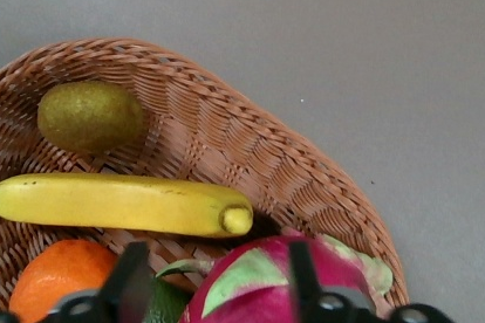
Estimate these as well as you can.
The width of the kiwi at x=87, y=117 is 6.9 cm.
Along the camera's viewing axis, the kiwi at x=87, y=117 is 29.8 cm out.
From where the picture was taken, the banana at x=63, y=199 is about 30.8 cm away.
